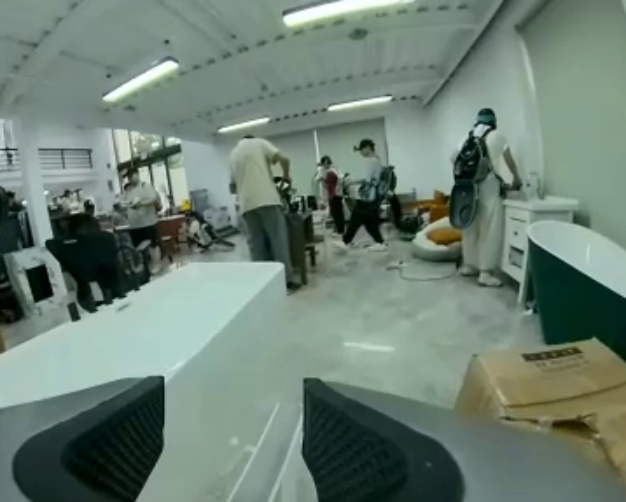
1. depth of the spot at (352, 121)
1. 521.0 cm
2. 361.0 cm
1
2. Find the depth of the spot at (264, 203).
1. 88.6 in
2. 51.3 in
1
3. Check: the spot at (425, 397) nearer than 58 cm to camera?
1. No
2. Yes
1
